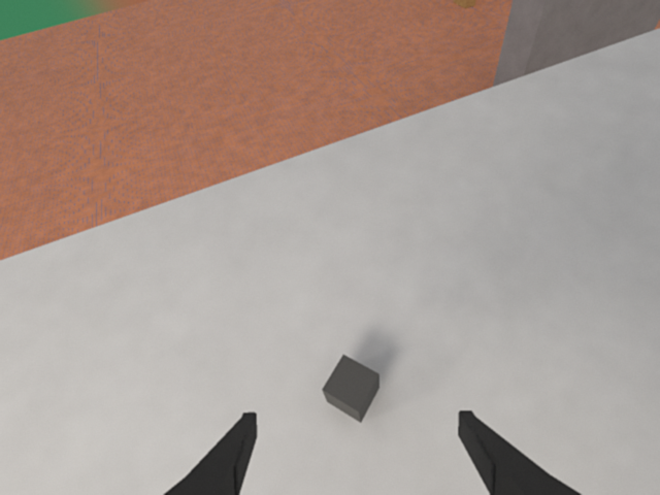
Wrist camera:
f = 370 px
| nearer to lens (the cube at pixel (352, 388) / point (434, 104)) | cube at pixel (352, 388) |
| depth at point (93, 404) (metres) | 0.273 |
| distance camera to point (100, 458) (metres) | 0.249 |
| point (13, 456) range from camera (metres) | 0.257 |
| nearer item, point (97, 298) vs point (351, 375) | point (351, 375) |
